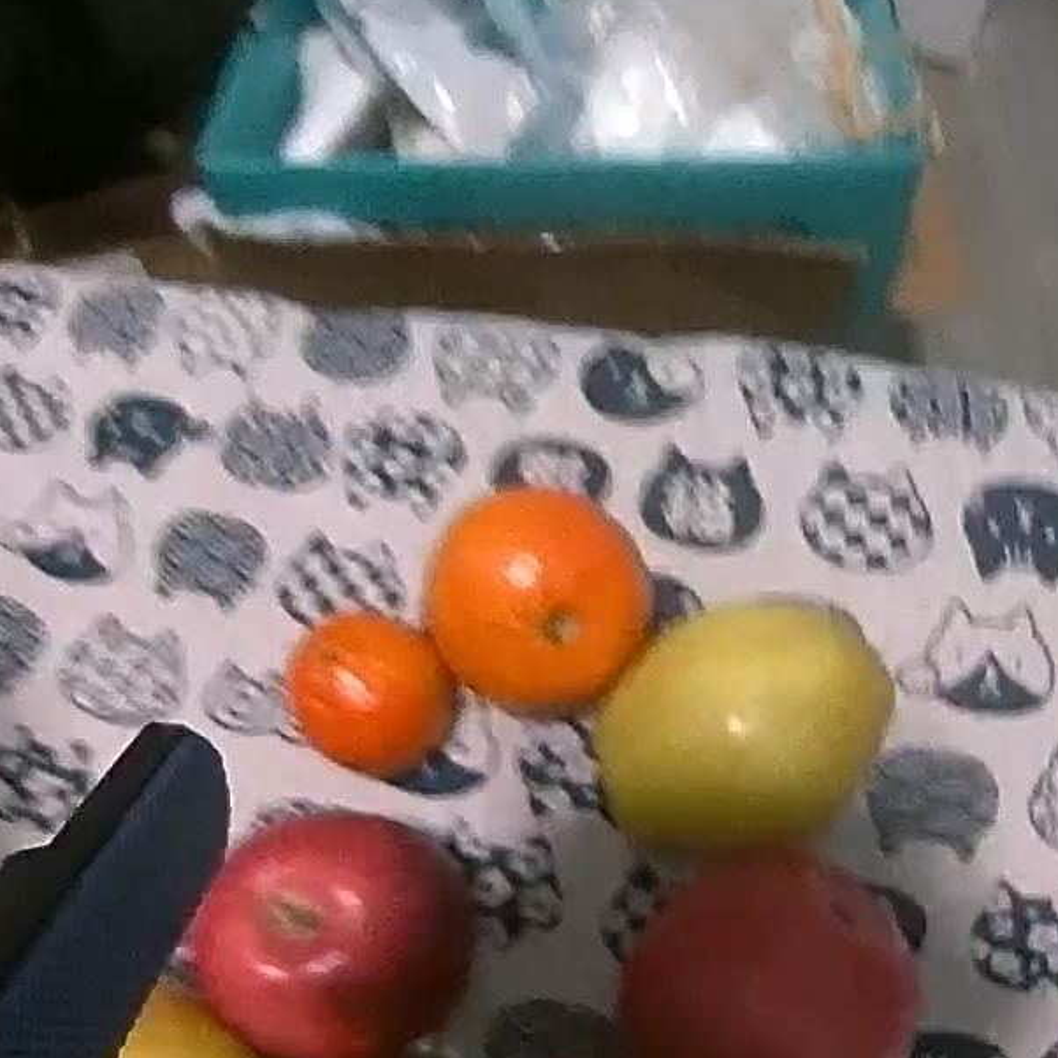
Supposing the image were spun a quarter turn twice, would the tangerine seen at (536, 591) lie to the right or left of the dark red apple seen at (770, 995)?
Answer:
right
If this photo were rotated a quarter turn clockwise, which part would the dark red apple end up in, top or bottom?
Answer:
bottom
